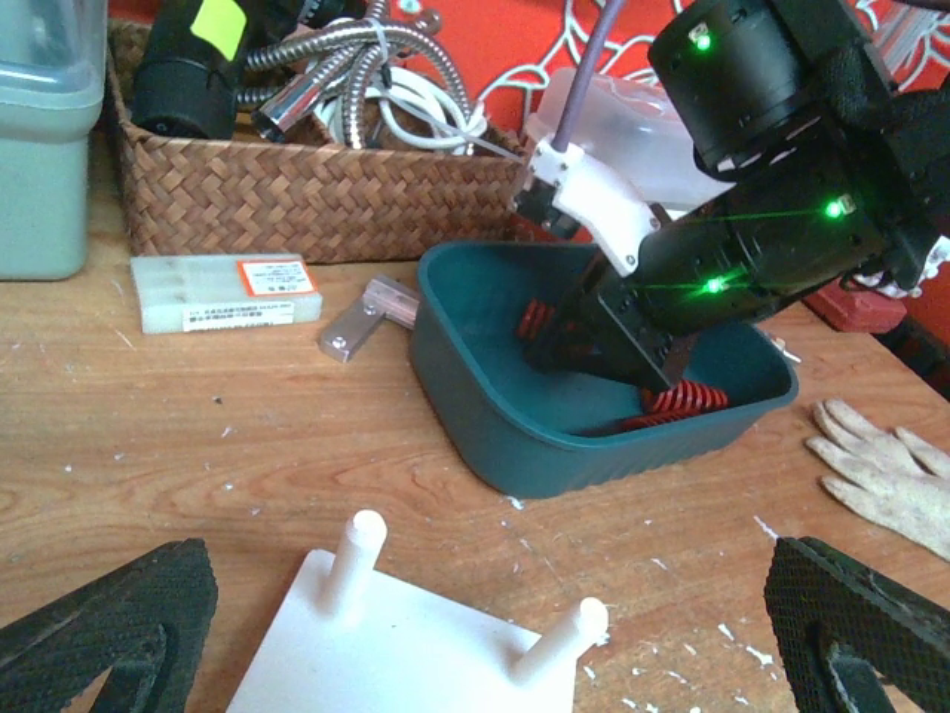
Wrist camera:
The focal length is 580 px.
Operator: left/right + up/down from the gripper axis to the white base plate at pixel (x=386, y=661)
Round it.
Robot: 0.04 meters to the left, 0.12 meters down
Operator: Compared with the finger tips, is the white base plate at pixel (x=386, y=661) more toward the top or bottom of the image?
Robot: Bottom
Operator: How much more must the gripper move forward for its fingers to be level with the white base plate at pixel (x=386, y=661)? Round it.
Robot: 0.07 meters
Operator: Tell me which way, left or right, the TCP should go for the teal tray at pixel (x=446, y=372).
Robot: Left
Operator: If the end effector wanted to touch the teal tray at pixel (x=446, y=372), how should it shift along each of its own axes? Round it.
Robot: 0.02 meters to the left, 0.06 meters down, 0.20 meters forward
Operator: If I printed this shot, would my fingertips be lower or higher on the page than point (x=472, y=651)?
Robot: Higher
